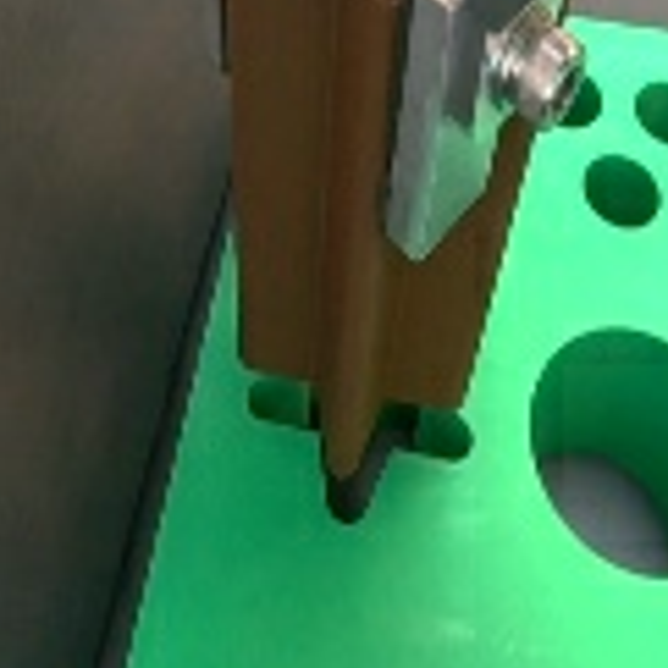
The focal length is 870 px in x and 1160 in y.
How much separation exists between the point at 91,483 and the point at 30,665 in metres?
0.041

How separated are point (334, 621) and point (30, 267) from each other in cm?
11.5

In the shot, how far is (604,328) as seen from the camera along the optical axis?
234 millimetres

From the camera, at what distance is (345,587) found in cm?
20.1

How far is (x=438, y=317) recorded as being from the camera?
176 millimetres

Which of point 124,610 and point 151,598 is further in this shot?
point 124,610

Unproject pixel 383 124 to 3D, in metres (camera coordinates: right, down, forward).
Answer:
(0.007, -0.024, 0.133)

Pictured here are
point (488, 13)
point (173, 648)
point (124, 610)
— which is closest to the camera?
point (488, 13)

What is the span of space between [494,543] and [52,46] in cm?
17.1

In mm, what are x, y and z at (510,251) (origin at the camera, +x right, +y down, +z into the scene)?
(49, -18, 244)

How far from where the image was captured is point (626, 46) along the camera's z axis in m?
0.282

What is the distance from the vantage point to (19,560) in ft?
0.731

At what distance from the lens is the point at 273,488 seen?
0.211 m

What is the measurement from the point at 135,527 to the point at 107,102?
0.102 m

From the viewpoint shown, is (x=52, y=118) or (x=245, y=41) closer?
(x=245, y=41)

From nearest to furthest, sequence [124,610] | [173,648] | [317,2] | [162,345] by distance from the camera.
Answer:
1. [317,2]
2. [173,648]
3. [124,610]
4. [162,345]

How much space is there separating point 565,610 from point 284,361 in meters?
0.076

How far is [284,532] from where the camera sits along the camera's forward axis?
20.6cm

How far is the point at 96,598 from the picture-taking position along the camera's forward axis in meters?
0.239

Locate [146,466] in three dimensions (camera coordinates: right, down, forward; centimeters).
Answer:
(-5.8, 3.0, 26.4)

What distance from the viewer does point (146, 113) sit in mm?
286

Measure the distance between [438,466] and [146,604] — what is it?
7.4cm
